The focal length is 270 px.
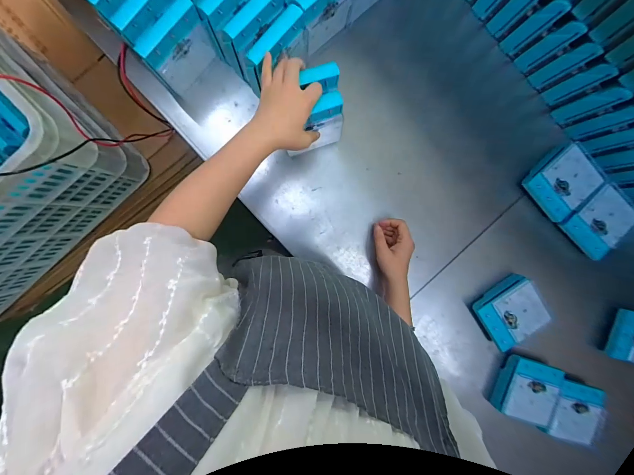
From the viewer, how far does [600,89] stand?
435 millimetres

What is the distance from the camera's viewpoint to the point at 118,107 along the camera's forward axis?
0.669 m

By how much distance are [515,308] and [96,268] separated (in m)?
0.622

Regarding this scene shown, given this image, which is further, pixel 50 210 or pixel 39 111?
pixel 50 210

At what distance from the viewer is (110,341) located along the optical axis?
0.552 ft

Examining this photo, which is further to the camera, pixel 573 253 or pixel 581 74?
pixel 573 253

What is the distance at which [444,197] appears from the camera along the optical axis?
0.569 meters

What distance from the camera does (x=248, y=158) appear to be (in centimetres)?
32.6

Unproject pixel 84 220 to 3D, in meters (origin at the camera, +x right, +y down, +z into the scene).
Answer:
(-0.554, -0.041, 0.642)

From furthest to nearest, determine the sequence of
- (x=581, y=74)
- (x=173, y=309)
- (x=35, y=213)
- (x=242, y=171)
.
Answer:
(x=35, y=213), (x=581, y=74), (x=242, y=171), (x=173, y=309)

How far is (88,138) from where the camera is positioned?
0.488 meters

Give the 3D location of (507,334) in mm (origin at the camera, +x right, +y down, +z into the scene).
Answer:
(353, 180, 499)

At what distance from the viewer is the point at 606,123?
456mm

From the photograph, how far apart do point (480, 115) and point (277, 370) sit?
624mm

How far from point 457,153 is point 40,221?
863 mm

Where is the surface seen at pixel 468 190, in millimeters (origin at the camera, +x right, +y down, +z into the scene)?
(305, -94, 544)

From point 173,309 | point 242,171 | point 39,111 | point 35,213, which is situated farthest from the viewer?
point 35,213

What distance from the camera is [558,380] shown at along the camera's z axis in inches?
20.08

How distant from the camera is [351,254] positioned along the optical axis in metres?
0.507

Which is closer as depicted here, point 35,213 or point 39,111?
point 39,111

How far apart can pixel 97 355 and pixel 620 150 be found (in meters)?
0.759

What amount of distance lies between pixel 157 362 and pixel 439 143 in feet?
2.042

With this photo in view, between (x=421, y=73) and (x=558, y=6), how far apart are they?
0.712 ft
